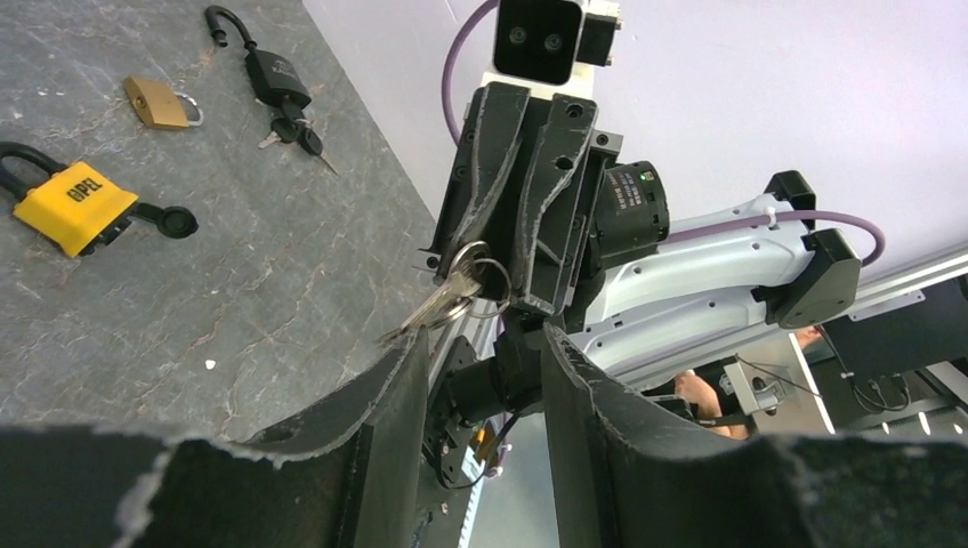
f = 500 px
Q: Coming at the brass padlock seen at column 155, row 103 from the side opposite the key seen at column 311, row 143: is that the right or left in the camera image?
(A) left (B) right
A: A
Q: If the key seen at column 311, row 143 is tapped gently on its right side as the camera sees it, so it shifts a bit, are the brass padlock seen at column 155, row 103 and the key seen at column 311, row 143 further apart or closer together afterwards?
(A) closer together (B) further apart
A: A
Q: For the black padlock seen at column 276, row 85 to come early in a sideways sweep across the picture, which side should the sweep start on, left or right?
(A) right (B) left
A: B
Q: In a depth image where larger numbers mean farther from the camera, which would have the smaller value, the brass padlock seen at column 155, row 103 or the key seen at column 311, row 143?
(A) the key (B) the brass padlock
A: B
